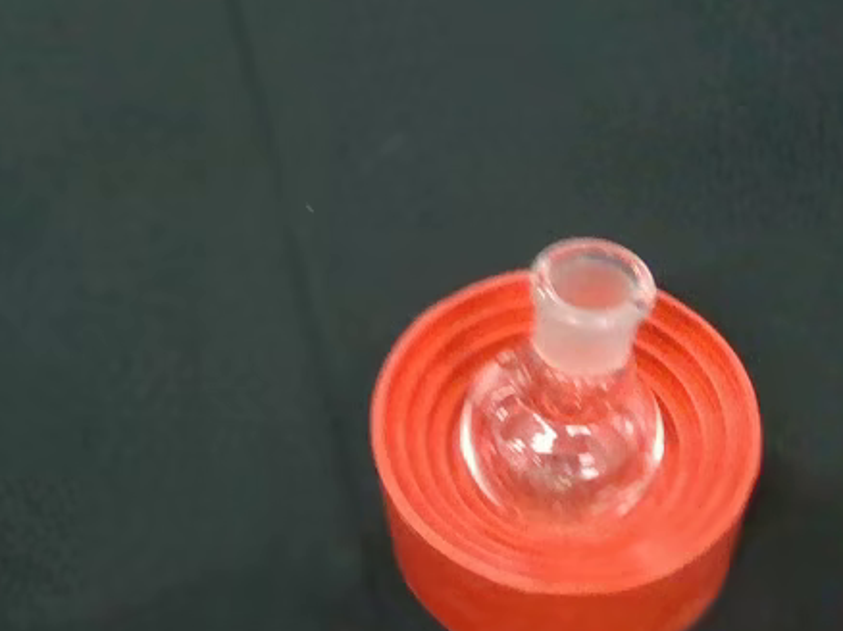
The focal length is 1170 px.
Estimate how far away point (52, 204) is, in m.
0.43
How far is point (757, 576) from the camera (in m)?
0.31
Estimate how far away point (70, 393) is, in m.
0.38
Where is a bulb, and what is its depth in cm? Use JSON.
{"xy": [562, 422], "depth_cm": 28.2}
